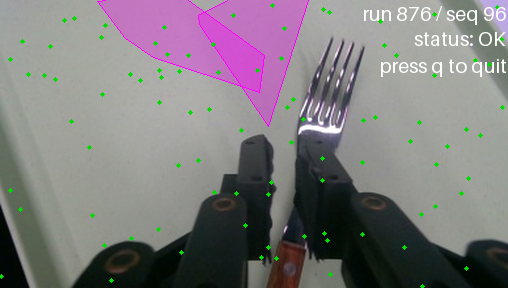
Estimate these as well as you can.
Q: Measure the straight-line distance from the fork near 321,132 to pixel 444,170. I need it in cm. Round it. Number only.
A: 7
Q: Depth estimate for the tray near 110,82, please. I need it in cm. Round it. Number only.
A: 16
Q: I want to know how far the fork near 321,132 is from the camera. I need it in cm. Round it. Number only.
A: 16
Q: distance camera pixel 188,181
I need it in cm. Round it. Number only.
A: 15
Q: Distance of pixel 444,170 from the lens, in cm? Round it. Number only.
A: 15
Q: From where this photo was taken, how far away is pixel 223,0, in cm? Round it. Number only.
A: 17
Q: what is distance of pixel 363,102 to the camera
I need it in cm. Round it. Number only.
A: 16
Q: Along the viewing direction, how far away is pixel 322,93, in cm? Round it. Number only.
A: 16
